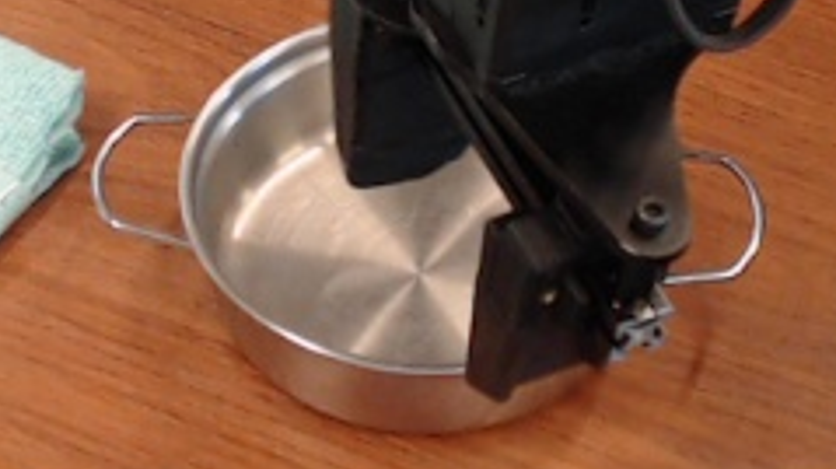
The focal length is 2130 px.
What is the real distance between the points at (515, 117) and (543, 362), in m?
0.060
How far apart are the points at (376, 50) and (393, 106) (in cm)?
1.7
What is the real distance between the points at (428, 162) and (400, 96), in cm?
2.3
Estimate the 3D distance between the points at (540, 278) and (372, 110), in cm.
6.6
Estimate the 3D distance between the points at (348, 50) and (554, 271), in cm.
6.8
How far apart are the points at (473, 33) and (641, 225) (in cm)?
4.0
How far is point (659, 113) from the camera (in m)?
0.330
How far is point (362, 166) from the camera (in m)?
0.396
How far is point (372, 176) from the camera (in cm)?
40.0
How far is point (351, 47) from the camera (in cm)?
37.5
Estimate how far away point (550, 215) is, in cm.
33.3
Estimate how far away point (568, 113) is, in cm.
32.9
